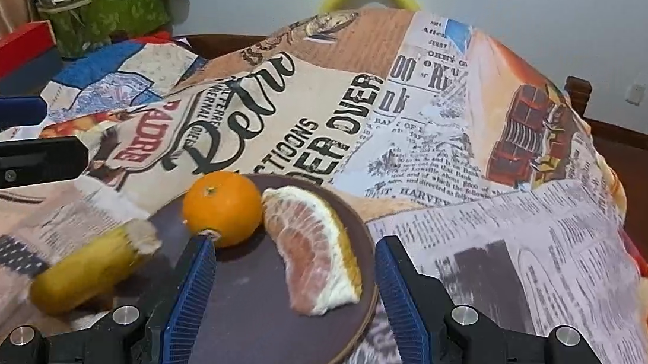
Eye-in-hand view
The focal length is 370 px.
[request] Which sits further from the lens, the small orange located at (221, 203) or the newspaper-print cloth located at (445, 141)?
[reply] newspaper-print cloth
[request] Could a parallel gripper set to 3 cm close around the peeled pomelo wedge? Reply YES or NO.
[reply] NO
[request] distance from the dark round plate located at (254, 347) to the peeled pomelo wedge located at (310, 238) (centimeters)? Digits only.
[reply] 8.7
